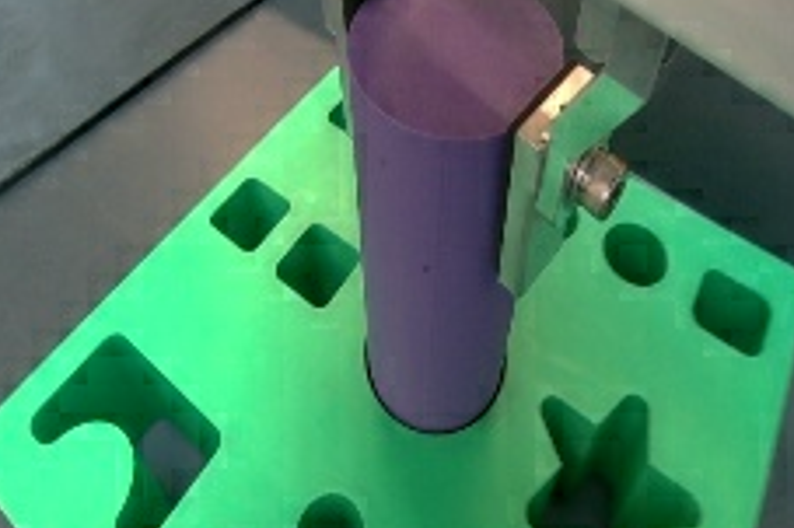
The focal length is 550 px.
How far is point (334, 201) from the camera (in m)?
0.23
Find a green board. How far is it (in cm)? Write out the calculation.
Pixel: (211, 470)
Edge pixels: (48, 360), (753, 525)
Apparent span = sqrt((753 - 48)**2 + (525 - 360)**2) = 724 px
Physical span ~ 24.3 cm
Distance from the camera = focal length * physical span / apparent span = 550 * 24.3 / 724 = 18.5 cm
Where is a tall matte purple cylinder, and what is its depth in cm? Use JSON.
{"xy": [442, 64], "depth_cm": 11.9}
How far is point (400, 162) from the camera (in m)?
0.12
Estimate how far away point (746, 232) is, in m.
0.29
